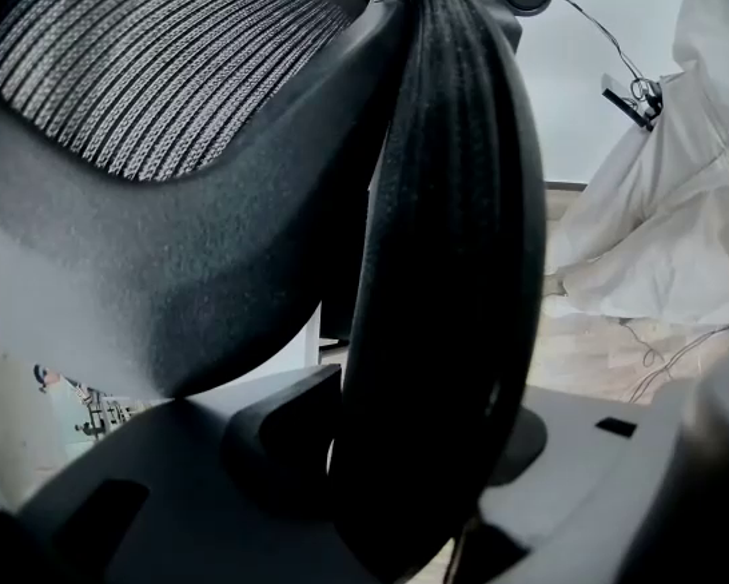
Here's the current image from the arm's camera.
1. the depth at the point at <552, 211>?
about 75.3 cm
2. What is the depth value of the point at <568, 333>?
about 68.3 cm
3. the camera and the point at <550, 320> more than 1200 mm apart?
no
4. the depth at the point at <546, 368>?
about 71.2 cm
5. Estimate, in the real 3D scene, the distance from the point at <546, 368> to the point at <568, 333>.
about 19.8 cm
